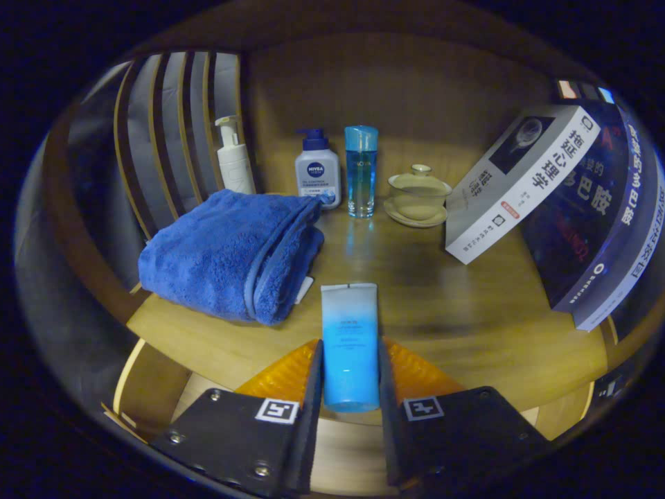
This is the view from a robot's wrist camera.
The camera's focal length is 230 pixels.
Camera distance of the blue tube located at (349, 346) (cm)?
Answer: 12.0 centimeters
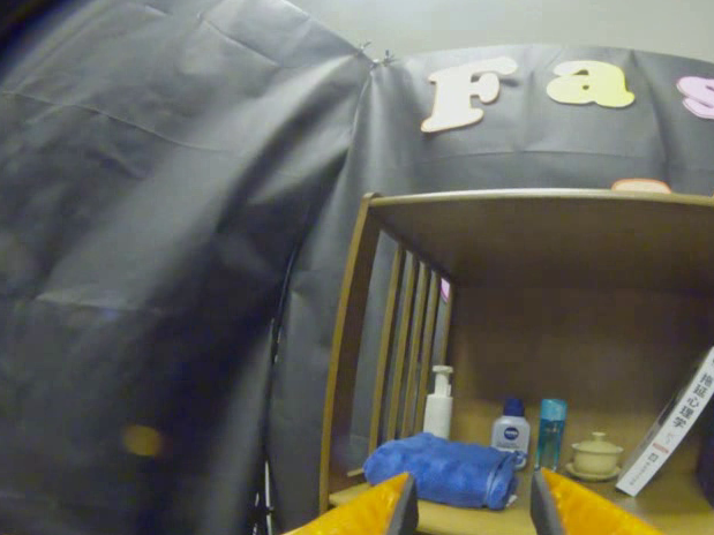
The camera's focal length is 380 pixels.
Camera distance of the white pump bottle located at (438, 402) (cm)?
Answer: 53.4 centimeters
